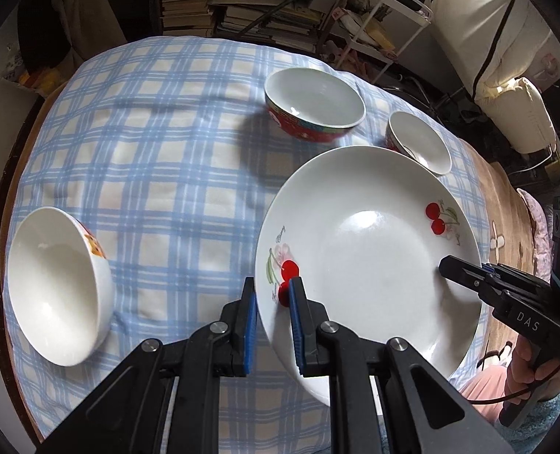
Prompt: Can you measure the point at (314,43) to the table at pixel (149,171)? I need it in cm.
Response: 94.7 cm

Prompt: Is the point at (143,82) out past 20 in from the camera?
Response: no

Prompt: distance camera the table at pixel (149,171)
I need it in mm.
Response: 196 mm

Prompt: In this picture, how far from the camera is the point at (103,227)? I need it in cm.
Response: 17.3 cm

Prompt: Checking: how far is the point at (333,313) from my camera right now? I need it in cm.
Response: 13.9 cm

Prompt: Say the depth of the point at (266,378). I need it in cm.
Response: 19.5 cm

